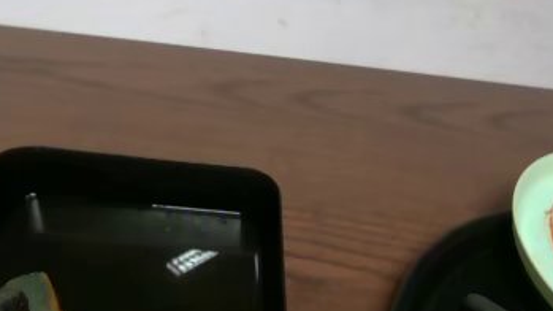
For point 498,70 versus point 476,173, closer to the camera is point 476,173.
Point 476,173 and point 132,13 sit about 40.4 cm from each other.
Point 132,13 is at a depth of 58.2 cm.
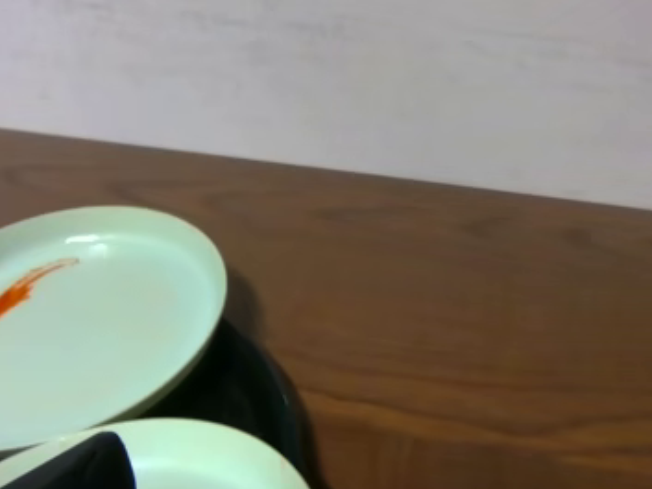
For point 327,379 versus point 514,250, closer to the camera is point 327,379.
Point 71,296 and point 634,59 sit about 48.5 cm from each other.
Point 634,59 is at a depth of 50.3 cm.
